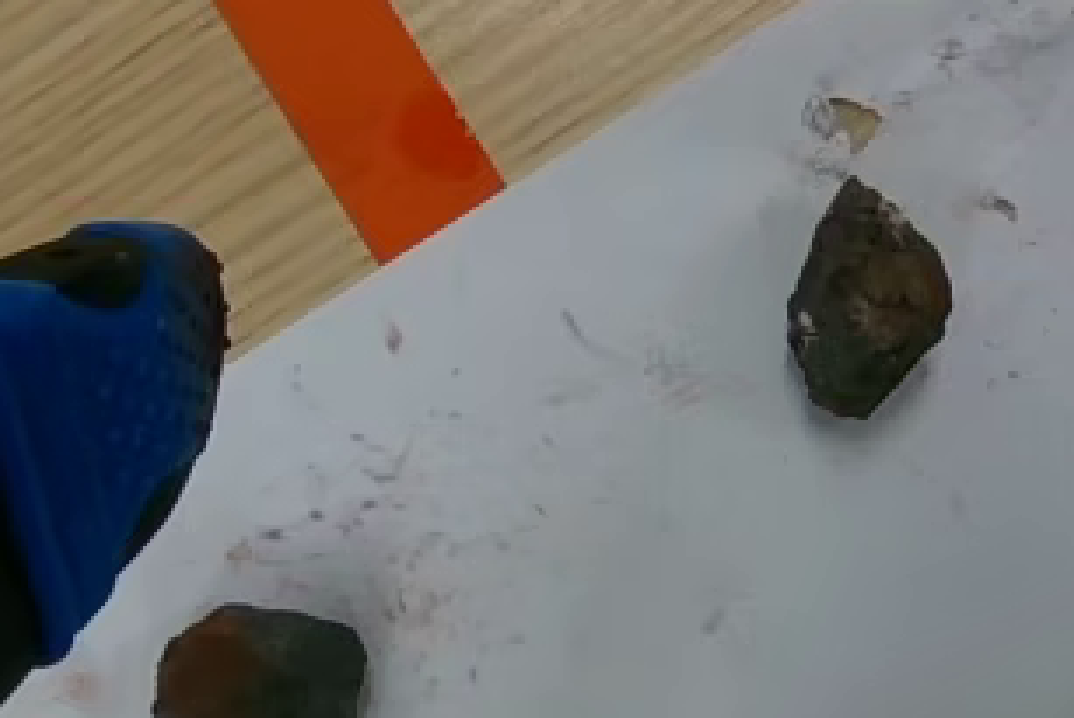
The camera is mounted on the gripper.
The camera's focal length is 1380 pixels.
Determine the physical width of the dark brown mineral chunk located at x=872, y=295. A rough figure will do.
Approx. 2 centimetres
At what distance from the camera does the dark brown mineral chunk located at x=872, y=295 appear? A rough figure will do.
Approx. 16 centimetres
